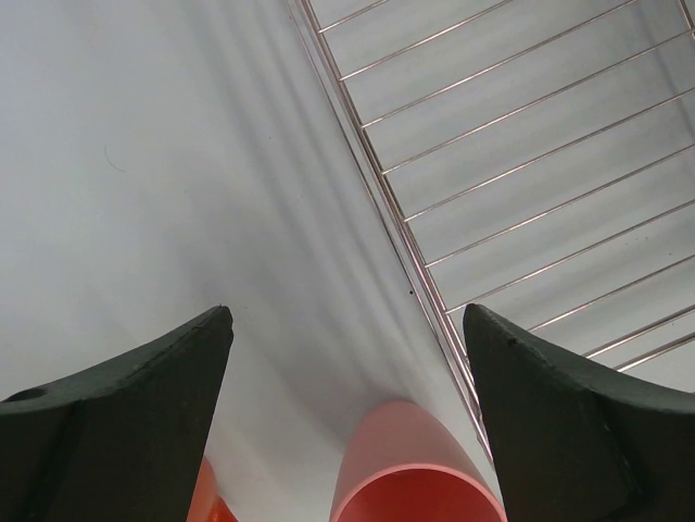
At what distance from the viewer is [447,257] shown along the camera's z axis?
0.269 m

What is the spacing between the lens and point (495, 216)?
26.8cm

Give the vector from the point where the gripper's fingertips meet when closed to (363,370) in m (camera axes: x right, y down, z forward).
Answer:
(0.010, 0.051, 0.125)

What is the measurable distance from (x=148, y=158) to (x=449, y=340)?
0.225 metres

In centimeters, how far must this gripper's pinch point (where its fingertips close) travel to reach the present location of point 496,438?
6.1

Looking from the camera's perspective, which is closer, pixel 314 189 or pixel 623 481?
pixel 623 481

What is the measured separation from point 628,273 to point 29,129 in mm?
393

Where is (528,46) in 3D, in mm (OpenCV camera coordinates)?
(110, -135, 261)

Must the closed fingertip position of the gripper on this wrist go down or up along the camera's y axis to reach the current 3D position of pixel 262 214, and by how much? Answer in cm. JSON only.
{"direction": "up", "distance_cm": 4.9}

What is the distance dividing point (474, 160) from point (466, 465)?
0.176m

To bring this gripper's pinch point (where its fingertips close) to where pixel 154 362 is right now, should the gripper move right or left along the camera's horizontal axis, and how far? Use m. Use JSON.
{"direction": "left", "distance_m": 0.042}

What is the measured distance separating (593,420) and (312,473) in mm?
247

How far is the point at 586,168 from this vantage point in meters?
0.265

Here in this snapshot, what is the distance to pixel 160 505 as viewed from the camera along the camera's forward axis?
0.094 m

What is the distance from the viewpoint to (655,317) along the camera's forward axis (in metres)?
0.269

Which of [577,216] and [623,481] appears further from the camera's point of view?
[577,216]

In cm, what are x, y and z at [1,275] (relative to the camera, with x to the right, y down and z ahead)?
(-22.9, 0.7, 27.5)

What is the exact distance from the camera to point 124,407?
0.080 metres

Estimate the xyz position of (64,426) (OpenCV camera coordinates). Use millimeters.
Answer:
(-43, 24, 63)

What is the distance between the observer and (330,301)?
273 mm

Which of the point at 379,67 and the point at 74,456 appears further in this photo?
the point at 379,67

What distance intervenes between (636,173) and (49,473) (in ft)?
1.033

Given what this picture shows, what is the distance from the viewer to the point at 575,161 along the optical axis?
26.5cm

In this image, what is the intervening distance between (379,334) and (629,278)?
16.3 cm

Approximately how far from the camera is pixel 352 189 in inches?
10.55
